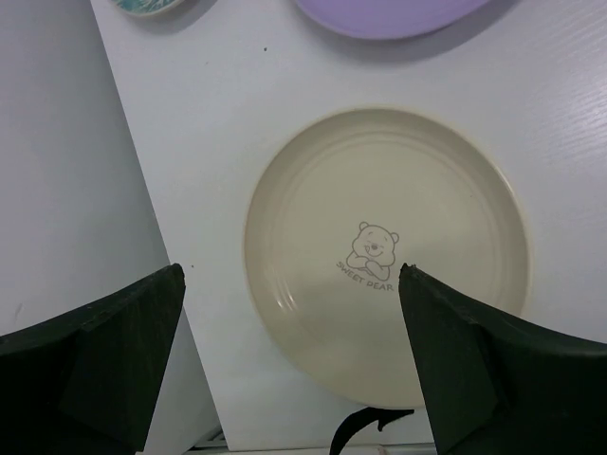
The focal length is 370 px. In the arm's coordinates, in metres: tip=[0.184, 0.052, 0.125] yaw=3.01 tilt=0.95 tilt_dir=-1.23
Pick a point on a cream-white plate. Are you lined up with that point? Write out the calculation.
Cream-white plate: pixel (376, 190)
Where the gripper would land if it went straight down: (392, 244)
Offset right in the image ≈ -0.011 m
Offset up in the image ≈ 0.037 m
Image right, in the arm's axes = (cos(yaw), sin(yaw)) = (cos(3.01), sin(3.01)) = (-0.991, 0.131)
Image up, in the arm's axes = (-sin(yaw), cos(yaw)) = (-0.131, -0.991)
Move = offset right × image right + offset up × image up = -0.011 × (-0.991, 0.131) + 0.037 × (-0.131, -0.991) = (0.006, -0.038) m
New position = tip + move = (0.184, 0.052) + (0.006, -0.038) = (0.190, 0.014) m
Length of the move = √(0.006² + (-0.038)²) = 0.038 m
Lined up (within 0.02 m)? 0.038 ≥ 0.02, so no
